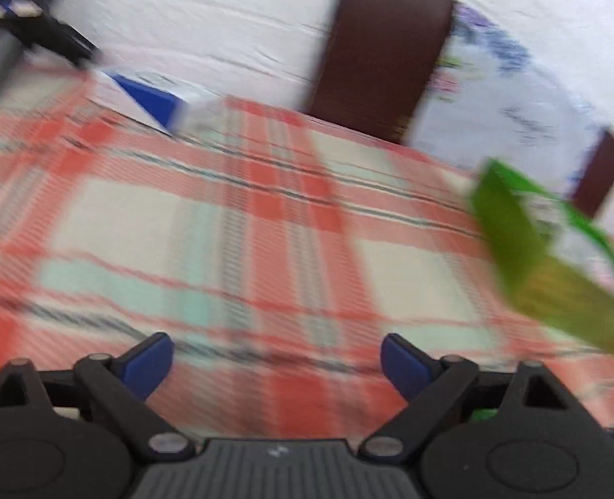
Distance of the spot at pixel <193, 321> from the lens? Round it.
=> approx. 0.18 metres
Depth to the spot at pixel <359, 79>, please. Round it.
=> approx. 0.47 metres
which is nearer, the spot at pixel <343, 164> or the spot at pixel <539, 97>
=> the spot at pixel <343, 164>
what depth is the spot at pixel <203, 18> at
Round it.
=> approx. 0.40 metres
